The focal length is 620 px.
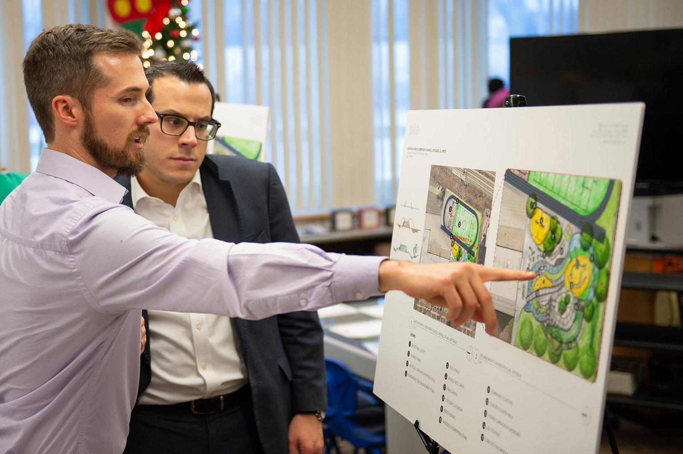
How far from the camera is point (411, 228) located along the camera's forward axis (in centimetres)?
151

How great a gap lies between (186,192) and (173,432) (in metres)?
0.64

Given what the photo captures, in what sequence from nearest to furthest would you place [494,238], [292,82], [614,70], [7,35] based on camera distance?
[494,238] < [614,70] < [7,35] < [292,82]

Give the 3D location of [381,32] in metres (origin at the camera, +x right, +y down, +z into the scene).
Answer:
(0.35, -1.69, 5.43)

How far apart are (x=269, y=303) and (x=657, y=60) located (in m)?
2.49

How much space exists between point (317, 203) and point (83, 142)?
13.8ft

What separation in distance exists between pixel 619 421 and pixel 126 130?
3704 millimetres

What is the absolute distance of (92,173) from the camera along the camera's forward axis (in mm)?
1193

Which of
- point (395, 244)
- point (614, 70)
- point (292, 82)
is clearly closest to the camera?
point (395, 244)

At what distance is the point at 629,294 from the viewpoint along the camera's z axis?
3.81m

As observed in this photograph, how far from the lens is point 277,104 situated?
16.8ft

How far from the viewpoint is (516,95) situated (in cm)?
122

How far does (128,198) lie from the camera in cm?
169

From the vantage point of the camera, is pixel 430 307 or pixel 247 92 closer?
pixel 430 307

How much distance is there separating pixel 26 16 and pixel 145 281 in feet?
13.6

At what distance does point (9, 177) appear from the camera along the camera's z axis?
192cm

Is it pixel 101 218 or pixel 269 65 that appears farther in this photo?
pixel 269 65

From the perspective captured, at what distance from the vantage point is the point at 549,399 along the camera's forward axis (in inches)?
42.3

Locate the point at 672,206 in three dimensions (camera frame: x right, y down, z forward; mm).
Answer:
(2192, -137, 4129)

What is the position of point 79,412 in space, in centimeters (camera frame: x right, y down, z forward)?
(-50, 36, 120)

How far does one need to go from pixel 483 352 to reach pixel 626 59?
6.87 feet

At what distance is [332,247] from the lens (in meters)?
5.40

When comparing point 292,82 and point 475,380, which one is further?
point 292,82
